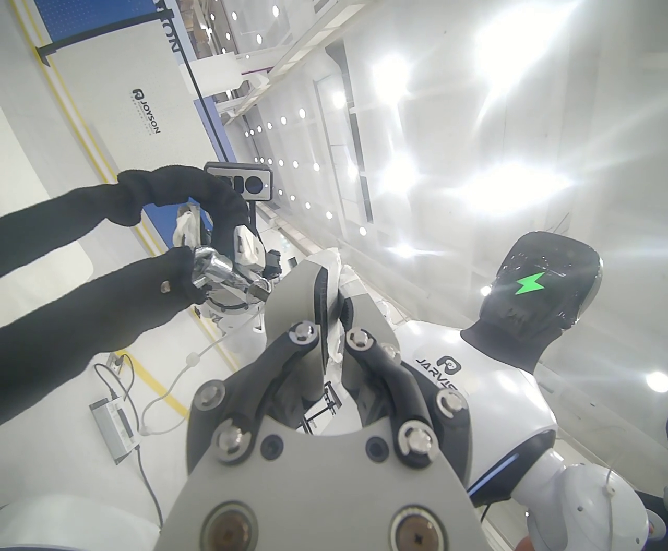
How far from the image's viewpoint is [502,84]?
3.15 metres

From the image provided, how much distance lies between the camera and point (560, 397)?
4116 mm

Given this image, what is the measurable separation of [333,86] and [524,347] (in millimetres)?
6453

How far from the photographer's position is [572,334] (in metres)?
3.67

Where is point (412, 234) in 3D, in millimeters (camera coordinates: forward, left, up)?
(5441, -1917, 909)

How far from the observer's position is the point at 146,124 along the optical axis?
2.29m

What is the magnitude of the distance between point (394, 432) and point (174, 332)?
9.360 ft

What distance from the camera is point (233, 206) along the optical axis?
5.73 inches

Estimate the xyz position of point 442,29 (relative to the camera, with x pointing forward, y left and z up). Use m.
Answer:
(3.387, -1.734, 3.621)

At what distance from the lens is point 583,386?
375.5 centimetres

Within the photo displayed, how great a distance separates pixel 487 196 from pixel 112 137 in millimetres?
4962

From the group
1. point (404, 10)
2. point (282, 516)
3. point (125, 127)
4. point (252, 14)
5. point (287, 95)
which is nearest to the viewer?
point (282, 516)

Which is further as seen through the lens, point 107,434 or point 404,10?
point 404,10

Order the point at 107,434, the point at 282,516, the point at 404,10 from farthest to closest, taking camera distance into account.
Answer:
the point at 404,10
the point at 107,434
the point at 282,516

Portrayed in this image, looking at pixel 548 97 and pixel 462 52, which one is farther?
pixel 462 52

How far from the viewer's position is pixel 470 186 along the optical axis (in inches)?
160.12

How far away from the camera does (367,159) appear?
5520 mm

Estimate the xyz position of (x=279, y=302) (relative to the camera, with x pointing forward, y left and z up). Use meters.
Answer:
(0.108, 0.019, -0.012)

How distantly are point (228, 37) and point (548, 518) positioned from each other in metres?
7.96

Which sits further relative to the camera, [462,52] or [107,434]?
[462,52]

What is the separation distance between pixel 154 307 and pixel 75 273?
552mm

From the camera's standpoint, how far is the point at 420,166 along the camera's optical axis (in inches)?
181.52

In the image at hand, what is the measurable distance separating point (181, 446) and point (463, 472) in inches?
84.40
